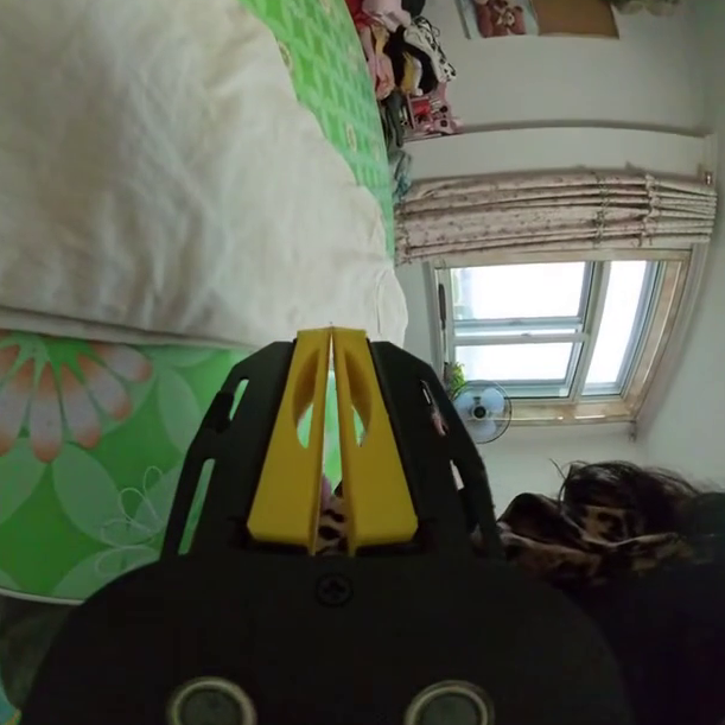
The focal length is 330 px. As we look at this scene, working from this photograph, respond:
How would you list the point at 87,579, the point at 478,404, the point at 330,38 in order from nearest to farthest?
the point at 87,579
the point at 330,38
the point at 478,404

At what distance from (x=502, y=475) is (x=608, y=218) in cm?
289.5

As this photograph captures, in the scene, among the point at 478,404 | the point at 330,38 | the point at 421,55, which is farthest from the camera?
the point at 478,404

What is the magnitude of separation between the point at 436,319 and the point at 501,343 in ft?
3.06

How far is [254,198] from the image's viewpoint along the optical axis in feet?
0.86

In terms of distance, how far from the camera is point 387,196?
3.166 ft

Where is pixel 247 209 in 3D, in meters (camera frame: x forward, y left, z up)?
(0.255, 0.097, 0.131)

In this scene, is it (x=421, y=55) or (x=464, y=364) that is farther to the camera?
(x=464, y=364)

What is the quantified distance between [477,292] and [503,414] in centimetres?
125.8

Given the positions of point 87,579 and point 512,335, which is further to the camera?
point 512,335

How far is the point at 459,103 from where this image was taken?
2.01 m

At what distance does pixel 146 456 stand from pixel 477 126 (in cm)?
284.3

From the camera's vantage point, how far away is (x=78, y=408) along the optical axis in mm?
137

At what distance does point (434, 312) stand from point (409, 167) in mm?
1360

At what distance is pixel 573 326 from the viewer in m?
3.31

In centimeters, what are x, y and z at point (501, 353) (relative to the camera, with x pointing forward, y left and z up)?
(372.6, -161.5, 9.0)

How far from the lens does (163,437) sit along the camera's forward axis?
7.80 inches

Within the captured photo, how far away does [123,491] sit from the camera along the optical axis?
0.16m

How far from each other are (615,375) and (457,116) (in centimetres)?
355.9

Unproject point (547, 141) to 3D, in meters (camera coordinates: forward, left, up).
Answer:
(1.960, -1.446, 1.591)

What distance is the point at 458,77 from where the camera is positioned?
6.190 ft

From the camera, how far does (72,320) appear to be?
12.9 centimetres

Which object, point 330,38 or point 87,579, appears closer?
point 87,579
